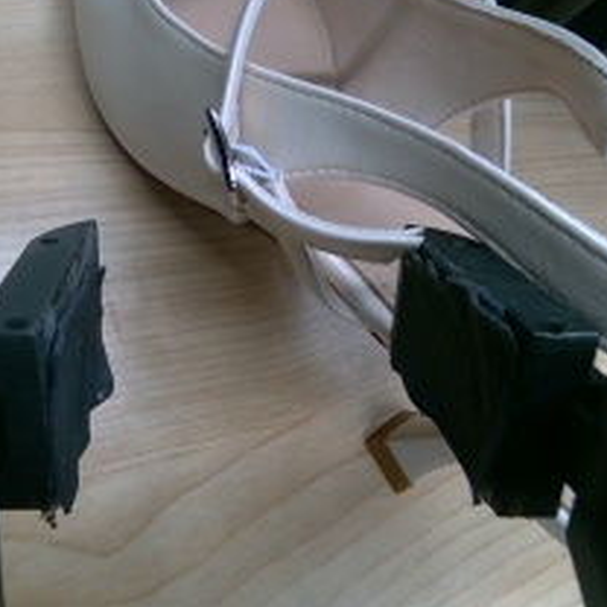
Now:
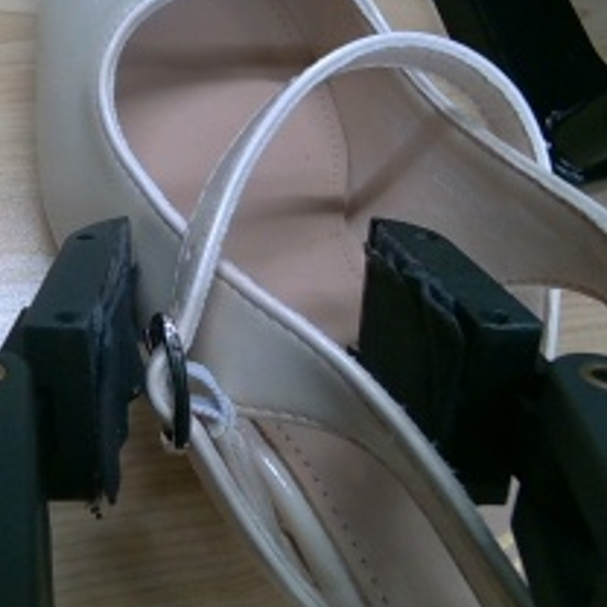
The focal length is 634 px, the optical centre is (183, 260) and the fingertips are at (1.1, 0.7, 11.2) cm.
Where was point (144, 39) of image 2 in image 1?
out of view
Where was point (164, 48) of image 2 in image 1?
out of view
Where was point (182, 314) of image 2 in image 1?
[224, 102]
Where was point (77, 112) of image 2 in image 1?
out of view
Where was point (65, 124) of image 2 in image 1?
[105, 10]
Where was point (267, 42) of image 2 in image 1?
out of view
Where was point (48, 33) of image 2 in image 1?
out of view
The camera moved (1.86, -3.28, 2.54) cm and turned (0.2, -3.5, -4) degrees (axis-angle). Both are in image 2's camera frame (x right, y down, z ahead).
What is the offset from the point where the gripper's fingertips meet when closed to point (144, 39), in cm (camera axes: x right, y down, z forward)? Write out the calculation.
In image 1: out of view, so can't triangulate
Depth by eye ≈ 15.6 cm
Right of the camera = (x - centre x) · depth / focal length = (144 - 183) · 15.6 / 634 = -1.0 cm
Down from the camera = (y - centre y) · depth / focal length = (39 - 260) · 15.6 / 634 = -5.4 cm
From the fingertips = (right, down, depth) - fingertips = (-1.0, -5.4, 15.6) - (1.1, 0.7, 11.2) = (-2.1, -6.1, 4.4) cm
Between the fingers? no
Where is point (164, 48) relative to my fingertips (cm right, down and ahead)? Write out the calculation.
In image 1: out of view, so can't triangulate
Depth by eye ≈ 15.7 cm
Right of the camera = (x - centre x) · depth / focal length = (164 - 183) · 15.7 / 634 = -0.5 cm
Down from the camera = (y - centre y) · depth / focal length = (48 - 260) · 15.7 / 634 = -5.2 cm
From the fingertips = (right, down, depth) - fingertips = (-0.5, -5.2, 15.7) - (1.1, 0.7, 11.2) = (-1.6, -5.9, 4.5) cm
Between the fingers? no
